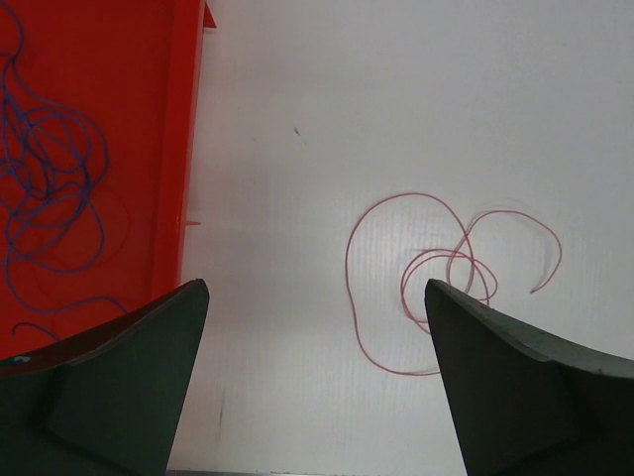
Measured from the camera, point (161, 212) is 22.2 centimeters away.
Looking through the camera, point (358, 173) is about 30.4 centimeters away.
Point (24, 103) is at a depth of 28.6 centimeters.
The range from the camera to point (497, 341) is 9.0 centimeters.
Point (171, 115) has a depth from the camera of 22.0 centimeters.
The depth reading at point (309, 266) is 30.5 centimeters.
